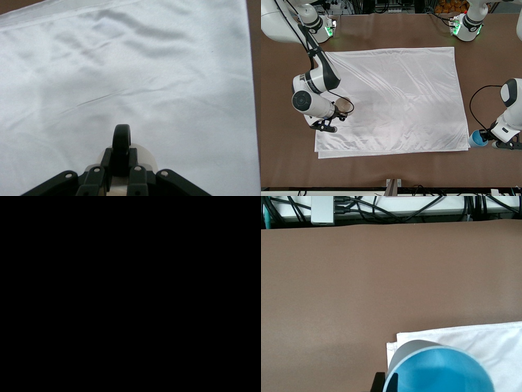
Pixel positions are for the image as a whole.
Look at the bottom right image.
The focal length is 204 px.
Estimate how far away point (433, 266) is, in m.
0.352
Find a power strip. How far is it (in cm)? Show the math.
Location: (324, 206)
Endpoints: (311, 205), (334, 205)
Apparent size = 334 - 311 = 23 px
True size ≈ 4.1 cm
Depth = focal length · true size / apparent size = 204 · 4.1 / 23 = 36.4 cm
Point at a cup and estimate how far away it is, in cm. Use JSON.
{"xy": [445, 390], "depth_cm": 19.0}
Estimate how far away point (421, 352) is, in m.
0.204
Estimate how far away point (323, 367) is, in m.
0.328
